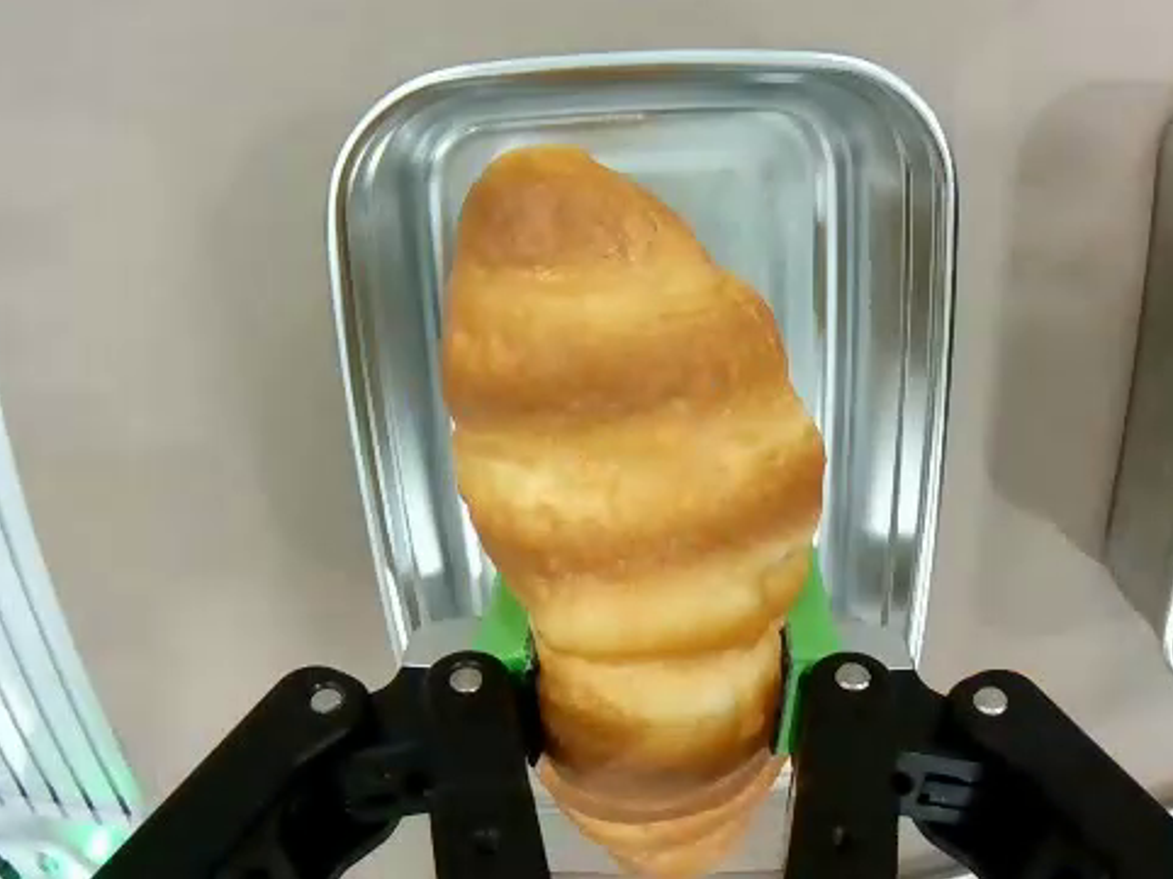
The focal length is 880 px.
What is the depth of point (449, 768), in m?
0.086
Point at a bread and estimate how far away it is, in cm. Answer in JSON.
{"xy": [638, 451], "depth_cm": 10.1}
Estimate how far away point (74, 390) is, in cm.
22.3
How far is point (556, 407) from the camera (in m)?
0.101
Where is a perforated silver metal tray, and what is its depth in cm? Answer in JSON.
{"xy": [806, 166], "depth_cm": 22.3}
